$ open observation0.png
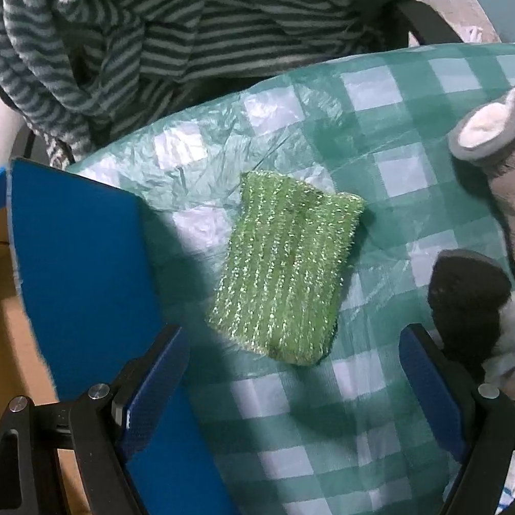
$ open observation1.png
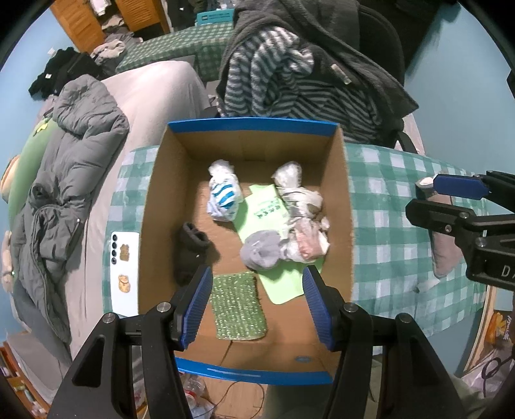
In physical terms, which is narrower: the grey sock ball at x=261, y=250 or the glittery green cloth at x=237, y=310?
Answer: the grey sock ball
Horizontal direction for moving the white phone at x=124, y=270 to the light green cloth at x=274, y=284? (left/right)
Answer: right
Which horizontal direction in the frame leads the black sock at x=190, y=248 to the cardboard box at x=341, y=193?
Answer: right
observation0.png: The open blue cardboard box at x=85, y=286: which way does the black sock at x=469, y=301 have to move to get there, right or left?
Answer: left
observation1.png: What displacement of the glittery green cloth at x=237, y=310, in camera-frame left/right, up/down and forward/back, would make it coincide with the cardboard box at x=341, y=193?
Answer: right 12.5cm, then up 16.1cm, then back 5.4cm
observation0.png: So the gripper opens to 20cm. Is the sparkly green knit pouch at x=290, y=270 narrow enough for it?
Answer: yep
